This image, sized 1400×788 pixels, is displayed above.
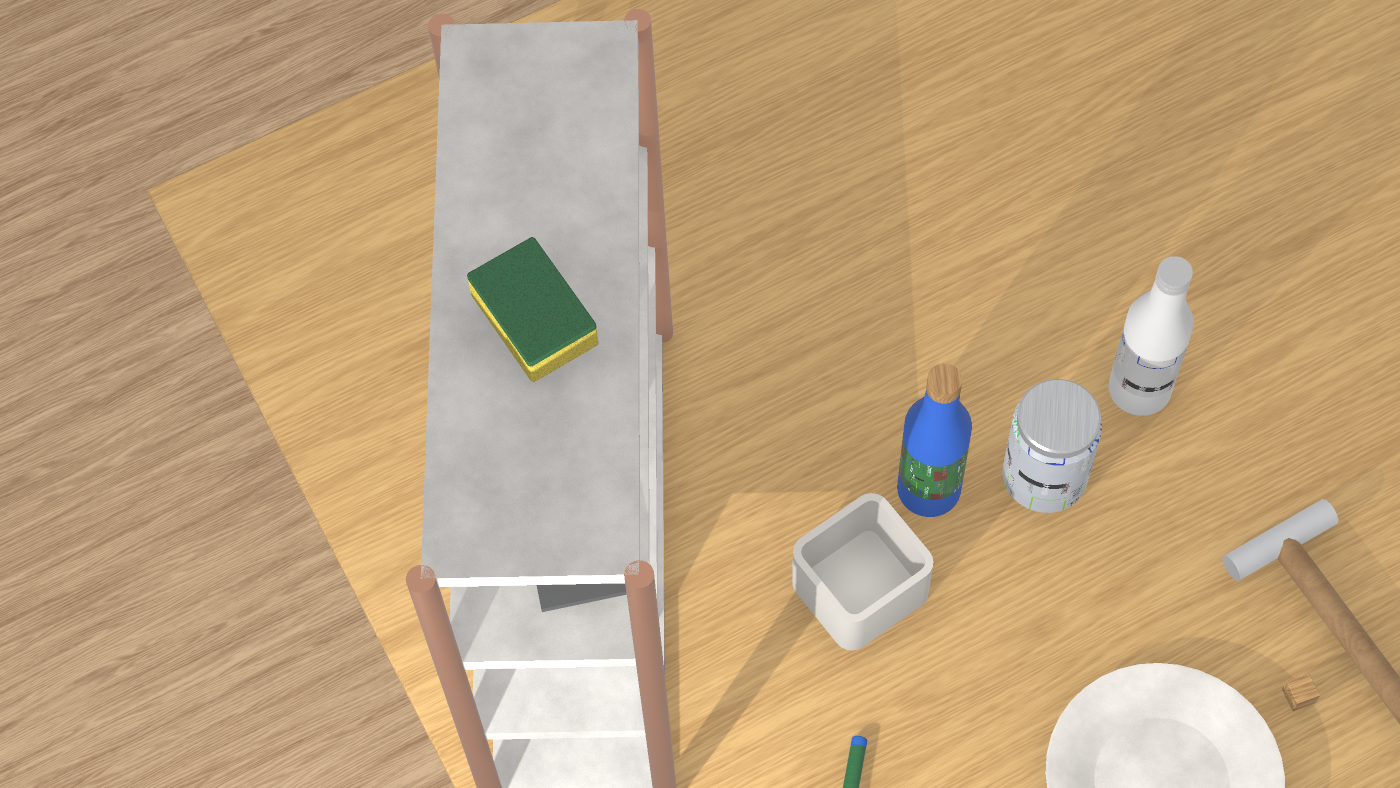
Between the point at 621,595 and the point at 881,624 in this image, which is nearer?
the point at 621,595

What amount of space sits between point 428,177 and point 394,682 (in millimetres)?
806

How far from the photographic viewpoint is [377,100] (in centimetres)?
258.3

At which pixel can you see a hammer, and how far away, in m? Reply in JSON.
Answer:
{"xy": [1318, 591], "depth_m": 2.303}

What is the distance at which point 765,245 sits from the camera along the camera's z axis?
2.500 m

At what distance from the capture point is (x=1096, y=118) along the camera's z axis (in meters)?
2.554

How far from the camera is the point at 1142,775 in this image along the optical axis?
2.253 metres

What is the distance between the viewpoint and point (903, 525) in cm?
228.8

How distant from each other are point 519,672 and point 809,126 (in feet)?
2.356

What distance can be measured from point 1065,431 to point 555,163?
0.585 metres

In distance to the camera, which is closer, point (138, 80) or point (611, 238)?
point (611, 238)

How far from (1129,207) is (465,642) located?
0.908 m

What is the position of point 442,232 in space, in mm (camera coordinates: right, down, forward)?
(-192, -121, 1901)

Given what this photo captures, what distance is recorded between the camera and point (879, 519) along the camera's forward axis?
2326 mm

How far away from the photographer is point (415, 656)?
2.322m

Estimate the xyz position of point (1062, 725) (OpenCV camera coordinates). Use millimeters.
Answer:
(321, 294, 2256)

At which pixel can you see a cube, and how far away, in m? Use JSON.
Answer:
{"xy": [1300, 692], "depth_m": 2.264}

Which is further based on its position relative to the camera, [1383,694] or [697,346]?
[697,346]

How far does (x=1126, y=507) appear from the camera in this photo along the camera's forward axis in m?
2.370
